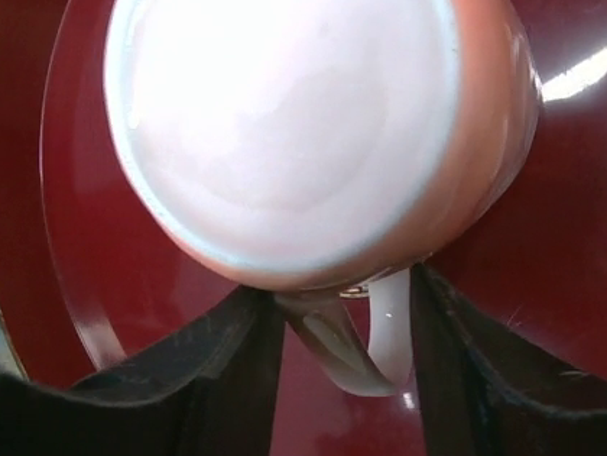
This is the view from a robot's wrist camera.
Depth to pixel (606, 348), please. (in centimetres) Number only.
16.5
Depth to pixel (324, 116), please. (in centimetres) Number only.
9.1
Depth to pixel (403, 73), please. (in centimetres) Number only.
8.6
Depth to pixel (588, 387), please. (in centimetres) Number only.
7.1
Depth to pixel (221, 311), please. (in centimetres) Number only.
10.9
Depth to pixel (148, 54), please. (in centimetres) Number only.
10.2
